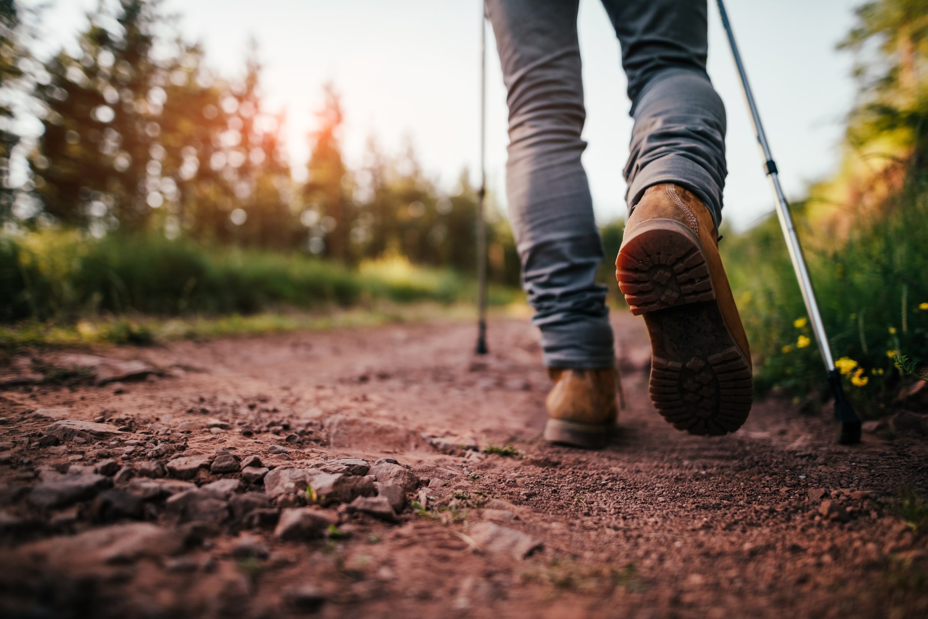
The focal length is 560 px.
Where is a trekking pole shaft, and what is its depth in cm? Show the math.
Position in the image: (482, 195)
Edge pixels: (480, 353), (482, 11)
Apparent size = sqrt((482 - 480)^2 + (353 - 11)^2) = 342 px
True size: about 90.4 cm
Distance = focal length * true size / apparent size = 560 * 90.4 / 342 = 148.0 cm
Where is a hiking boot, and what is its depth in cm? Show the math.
Position in the image: (686, 312)
Edge pixels: (654, 186), (716, 432)
Apparent size = sqrt((716 - 654)^2 + (432 - 186)^2) = 254 px
True size: about 27.4 cm
Distance = focal length * true size / apparent size = 560 * 27.4 / 254 = 60.4 cm
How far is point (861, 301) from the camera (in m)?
0.89
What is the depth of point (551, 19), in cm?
75.4
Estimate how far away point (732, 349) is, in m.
0.59
